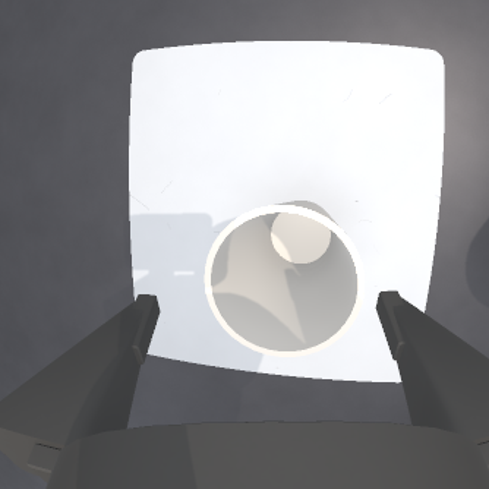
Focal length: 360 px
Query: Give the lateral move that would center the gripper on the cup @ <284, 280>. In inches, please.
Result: It's 0.5 inches right.
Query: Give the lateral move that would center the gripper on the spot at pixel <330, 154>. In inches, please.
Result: It's 1.8 inches right.
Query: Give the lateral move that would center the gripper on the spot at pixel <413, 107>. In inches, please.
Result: It's 4.1 inches right.
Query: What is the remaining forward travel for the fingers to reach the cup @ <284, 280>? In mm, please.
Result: Still 98 millimetres.
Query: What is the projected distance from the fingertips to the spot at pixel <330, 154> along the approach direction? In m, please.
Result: 0.154 metres in the pointing direction.
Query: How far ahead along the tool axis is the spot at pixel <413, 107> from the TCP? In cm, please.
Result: Something like 15.5 centimetres.
